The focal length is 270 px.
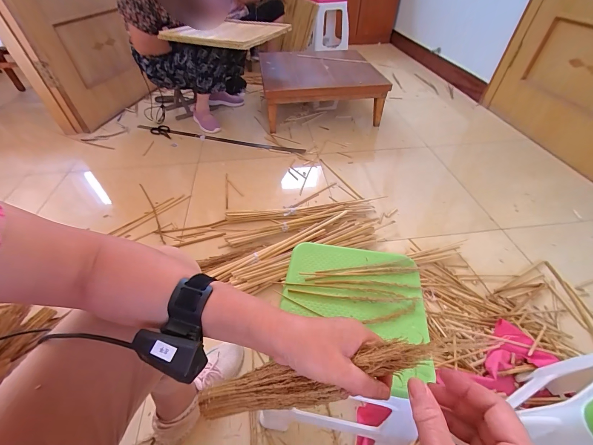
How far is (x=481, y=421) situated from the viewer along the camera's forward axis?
0.20 m

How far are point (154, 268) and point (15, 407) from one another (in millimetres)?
210

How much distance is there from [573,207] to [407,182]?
0.64m

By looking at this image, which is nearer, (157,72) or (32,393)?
(32,393)

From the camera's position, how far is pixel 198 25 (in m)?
1.30

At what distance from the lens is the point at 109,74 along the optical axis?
57.51 inches

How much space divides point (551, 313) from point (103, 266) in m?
1.06

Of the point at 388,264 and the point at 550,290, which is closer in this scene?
the point at 388,264

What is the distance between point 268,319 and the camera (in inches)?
10.06

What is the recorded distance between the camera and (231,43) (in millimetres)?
1112

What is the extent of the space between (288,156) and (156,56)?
32.05 inches

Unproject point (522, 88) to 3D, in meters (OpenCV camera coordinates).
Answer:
(1.212, -0.716, 1.425)

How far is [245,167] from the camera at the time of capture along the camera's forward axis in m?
1.28

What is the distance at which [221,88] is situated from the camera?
1.39 meters

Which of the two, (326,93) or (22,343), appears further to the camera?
(326,93)

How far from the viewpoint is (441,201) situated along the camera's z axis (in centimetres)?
106.2

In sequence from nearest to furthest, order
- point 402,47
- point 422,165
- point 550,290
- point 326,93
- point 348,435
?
point 348,435 → point 550,290 → point 422,165 → point 326,93 → point 402,47

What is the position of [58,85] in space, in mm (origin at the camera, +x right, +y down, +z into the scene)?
(-1193, -684, 1331)

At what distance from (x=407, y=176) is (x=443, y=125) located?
0.59 metres

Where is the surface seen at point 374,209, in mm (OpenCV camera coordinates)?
(310, -50, 1055)

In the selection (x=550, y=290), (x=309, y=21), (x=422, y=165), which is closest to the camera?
(x=550, y=290)

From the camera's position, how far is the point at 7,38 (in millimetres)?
1169

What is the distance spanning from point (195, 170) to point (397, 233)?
3.055 feet
